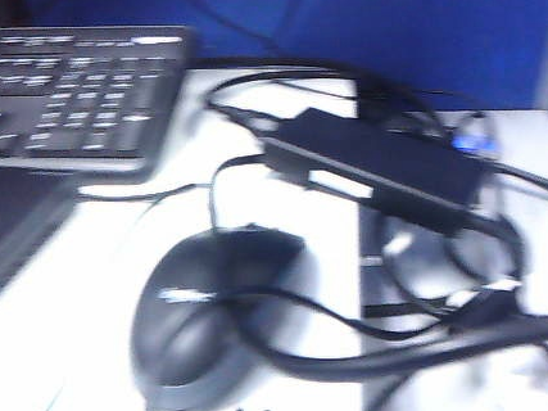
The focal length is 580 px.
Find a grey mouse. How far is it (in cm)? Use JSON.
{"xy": [189, 357], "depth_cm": 20.6}
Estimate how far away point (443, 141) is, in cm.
48.9
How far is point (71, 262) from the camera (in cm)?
29.7
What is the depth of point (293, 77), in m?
0.537
